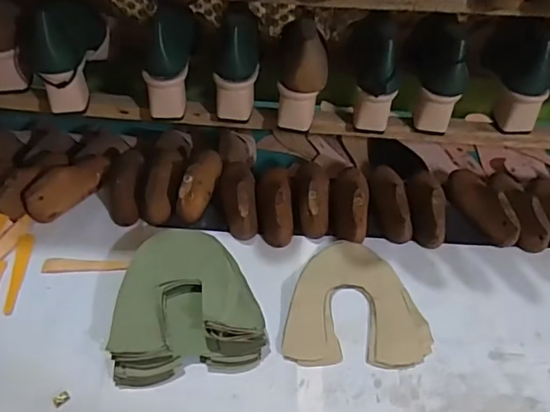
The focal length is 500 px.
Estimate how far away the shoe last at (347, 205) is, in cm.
70.4
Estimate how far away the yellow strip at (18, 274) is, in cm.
65.0
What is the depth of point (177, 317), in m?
0.58
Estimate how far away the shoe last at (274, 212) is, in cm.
70.4
